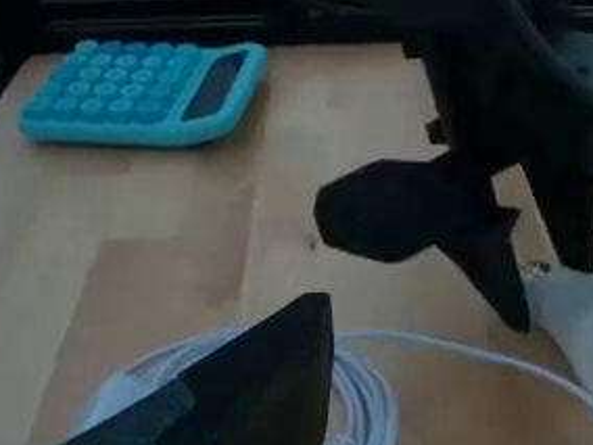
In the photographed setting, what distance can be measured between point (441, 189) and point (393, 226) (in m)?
0.025

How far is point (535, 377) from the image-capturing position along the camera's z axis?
0.315 m

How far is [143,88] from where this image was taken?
0.488 metres

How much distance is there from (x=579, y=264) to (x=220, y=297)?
0.187 meters

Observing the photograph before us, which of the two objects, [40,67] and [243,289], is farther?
[40,67]

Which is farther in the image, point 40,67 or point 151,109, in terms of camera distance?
point 40,67

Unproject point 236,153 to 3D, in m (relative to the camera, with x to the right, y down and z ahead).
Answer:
(-0.038, -0.046, 0.466)

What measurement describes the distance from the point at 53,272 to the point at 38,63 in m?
0.243

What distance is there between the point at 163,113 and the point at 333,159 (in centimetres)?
11.5

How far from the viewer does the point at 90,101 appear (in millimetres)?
477

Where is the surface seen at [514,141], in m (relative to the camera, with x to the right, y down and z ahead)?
(0.091, -0.034, 0.278)

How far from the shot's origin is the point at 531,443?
29.1cm

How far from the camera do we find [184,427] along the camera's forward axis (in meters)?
0.068

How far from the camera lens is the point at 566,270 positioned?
13.22 inches

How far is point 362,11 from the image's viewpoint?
0.570 m

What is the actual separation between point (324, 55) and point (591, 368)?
1.122 feet

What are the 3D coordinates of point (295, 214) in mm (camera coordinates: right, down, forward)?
(1, -5, 417)

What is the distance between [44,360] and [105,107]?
18.6 centimetres

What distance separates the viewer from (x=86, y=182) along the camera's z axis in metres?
0.456

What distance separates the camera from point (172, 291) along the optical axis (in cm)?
37.9

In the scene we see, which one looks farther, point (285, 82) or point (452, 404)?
point (285, 82)

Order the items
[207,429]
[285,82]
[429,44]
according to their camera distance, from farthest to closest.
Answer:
1. [285,82]
2. [429,44]
3. [207,429]

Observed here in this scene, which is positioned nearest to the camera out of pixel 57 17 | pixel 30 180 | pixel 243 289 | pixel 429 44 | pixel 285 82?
pixel 429 44
